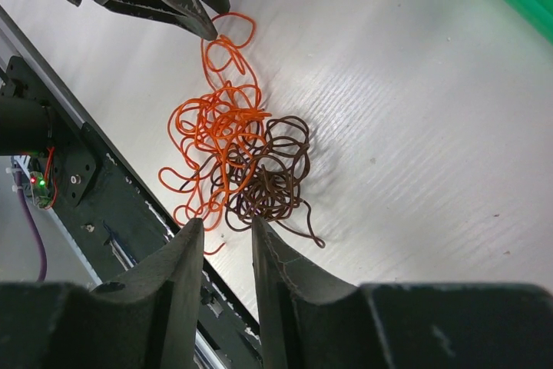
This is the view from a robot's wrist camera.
Input: Can you see if the adjoining green plastic bin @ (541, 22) is left of the fingertips?
A. No
B. Yes
Output: A
